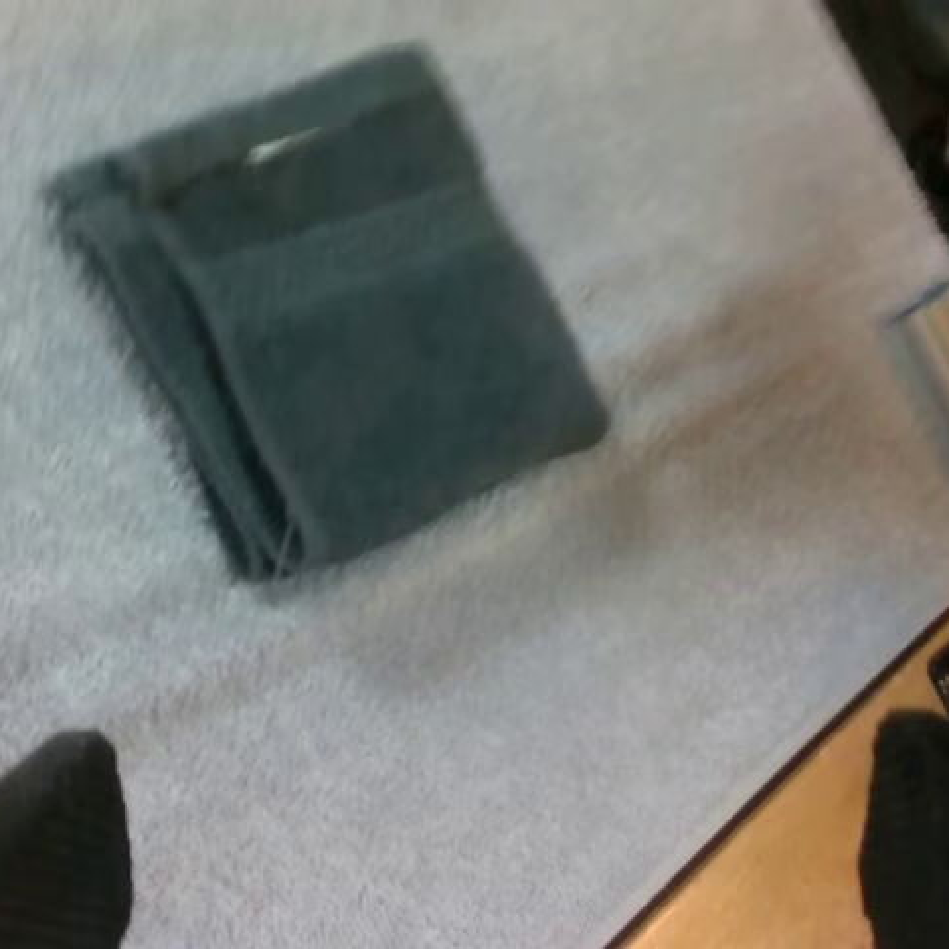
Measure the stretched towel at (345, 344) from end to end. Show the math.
Actual size ≈ 14.5 cm
Opposite edges: (229, 111), (432, 517)
Size in pixels = √((432 - 229)² + (517 - 111)²) = 454 px
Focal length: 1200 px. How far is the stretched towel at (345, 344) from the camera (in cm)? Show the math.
Distance = focal length · actual size / size in pixels = 1200 · 14.5 / 454 = 38.3 cm
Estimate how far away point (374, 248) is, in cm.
39.8
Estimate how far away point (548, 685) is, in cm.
41.0
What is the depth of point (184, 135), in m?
0.38
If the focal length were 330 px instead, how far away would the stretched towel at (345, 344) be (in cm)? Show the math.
Distance = focal length · actual size / size in pixels = 330 · 14.5 / 454 = 10.5 cm
